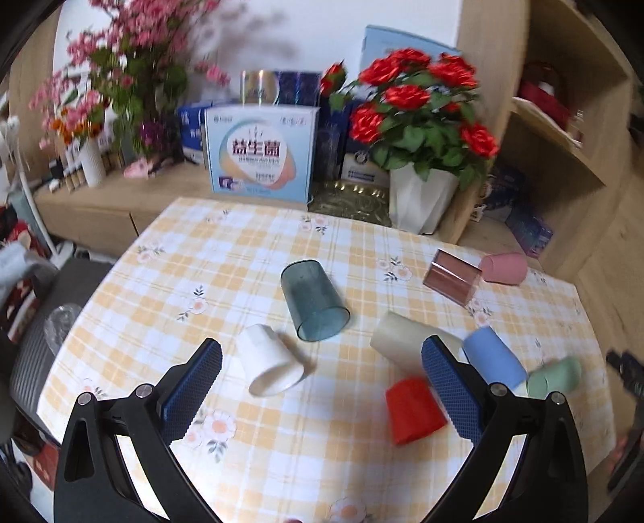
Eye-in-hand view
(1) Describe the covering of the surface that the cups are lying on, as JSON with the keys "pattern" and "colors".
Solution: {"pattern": "checked with flowers", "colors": ["white", "yellow", "pink"]}
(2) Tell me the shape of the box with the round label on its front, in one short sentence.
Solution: It is a rectangular box.
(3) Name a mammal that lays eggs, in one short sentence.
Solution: The platypus is a mammal that lays eggs.
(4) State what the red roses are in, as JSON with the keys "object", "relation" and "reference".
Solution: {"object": "red roses", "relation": "in", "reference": "white pot"}
(5) What is the distance between the spot at (x=389, y=286) and the red cup seen at (x=415, y=410), measured point to point?
Solution: I get 0.226 m.
